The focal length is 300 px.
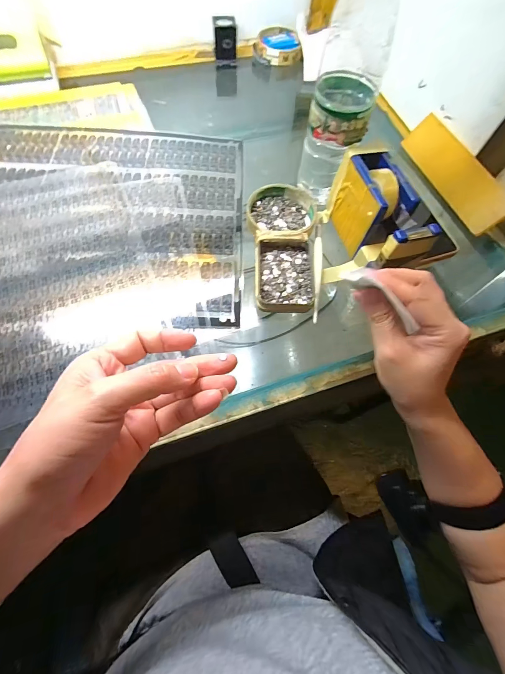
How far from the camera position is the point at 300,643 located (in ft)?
0.657

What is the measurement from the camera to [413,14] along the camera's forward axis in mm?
414

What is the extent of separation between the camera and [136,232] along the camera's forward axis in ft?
1.145

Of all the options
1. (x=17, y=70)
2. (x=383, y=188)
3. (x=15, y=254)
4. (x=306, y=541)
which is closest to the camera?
(x=383, y=188)

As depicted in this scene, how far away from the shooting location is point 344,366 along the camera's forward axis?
12.13 inches

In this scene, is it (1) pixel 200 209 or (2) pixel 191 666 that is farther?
(1) pixel 200 209

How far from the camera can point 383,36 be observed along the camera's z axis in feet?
1.509

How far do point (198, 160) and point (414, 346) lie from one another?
369mm

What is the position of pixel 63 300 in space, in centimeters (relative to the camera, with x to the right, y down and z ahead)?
(-19.3, -3.7, 31.0)

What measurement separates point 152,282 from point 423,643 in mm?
357

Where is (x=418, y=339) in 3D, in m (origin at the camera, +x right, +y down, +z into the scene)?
(0.125, 0.002, 0.228)

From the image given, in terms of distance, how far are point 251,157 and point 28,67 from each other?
39.8cm

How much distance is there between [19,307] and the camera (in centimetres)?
30.4

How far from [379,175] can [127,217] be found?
0.280 meters

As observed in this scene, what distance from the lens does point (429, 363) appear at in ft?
0.732

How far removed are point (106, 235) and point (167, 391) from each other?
254mm

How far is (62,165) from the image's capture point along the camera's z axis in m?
0.396

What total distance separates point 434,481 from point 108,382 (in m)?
0.295

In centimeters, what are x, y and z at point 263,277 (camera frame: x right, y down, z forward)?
(1.2, -6.6, 33.5)

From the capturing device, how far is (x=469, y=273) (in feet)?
1.578

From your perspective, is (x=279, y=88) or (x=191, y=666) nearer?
(x=191, y=666)

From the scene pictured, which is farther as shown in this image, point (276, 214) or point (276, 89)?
point (276, 89)

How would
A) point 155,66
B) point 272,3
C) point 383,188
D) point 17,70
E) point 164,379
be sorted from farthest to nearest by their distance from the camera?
point 272,3
point 155,66
point 17,70
point 383,188
point 164,379
